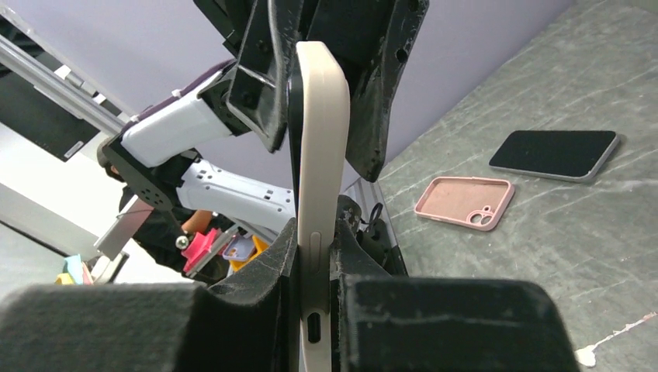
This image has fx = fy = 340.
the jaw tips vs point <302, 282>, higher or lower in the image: higher
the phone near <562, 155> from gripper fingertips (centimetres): 38
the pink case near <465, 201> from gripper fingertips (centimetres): 39
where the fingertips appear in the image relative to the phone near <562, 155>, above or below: below
